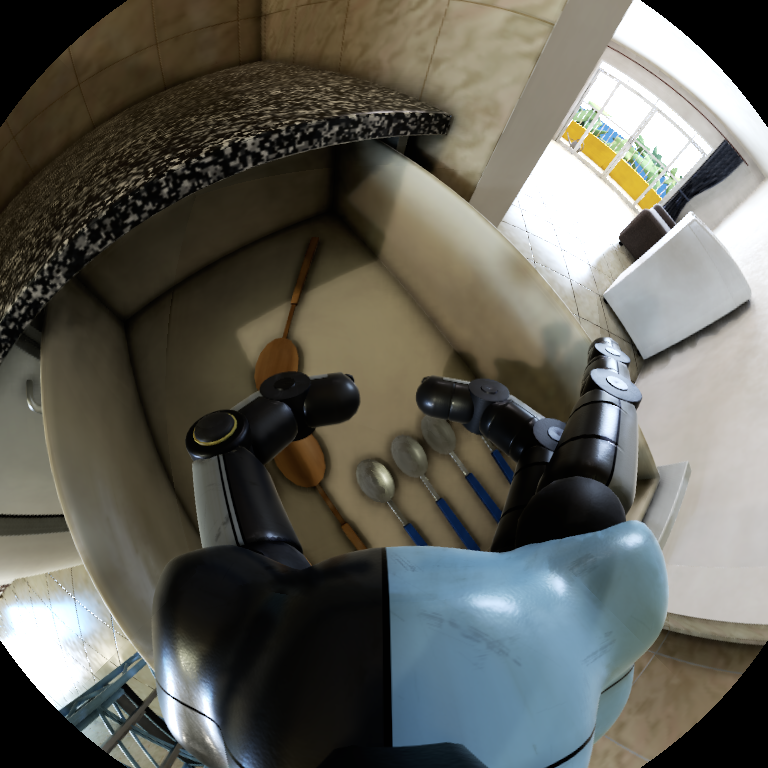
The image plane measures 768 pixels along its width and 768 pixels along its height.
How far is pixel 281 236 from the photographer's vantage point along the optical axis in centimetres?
40.9

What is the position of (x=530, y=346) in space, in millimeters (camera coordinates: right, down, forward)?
(155, -40, 264)

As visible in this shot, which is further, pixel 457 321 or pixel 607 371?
pixel 457 321

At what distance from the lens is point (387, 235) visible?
0.364 m

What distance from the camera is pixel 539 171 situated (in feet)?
6.746

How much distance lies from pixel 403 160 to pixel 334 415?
299 millimetres

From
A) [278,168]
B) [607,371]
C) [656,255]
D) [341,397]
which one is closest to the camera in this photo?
[607,371]

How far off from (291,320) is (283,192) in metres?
0.217

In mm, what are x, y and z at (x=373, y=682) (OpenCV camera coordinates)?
(-1, 27, 14)

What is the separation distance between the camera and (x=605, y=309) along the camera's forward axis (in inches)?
57.19

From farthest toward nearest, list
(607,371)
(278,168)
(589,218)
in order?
(589,218)
(278,168)
(607,371)

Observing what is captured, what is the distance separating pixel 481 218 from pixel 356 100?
186 millimetres

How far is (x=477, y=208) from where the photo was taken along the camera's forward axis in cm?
29.7

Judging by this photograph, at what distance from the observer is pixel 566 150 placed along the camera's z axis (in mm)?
2902

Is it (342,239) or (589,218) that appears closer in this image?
(342,239)

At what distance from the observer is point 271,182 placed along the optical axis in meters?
0.315

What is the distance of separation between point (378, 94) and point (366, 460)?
44.0cm

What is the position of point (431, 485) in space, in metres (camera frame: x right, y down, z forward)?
(0.058, 0.124, 0.320)

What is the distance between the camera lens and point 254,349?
0.342 metres

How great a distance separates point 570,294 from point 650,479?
1654 millimetres

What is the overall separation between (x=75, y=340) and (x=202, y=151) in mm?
255

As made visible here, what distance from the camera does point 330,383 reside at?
0.130 metres

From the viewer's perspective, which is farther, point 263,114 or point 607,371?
point 263,114
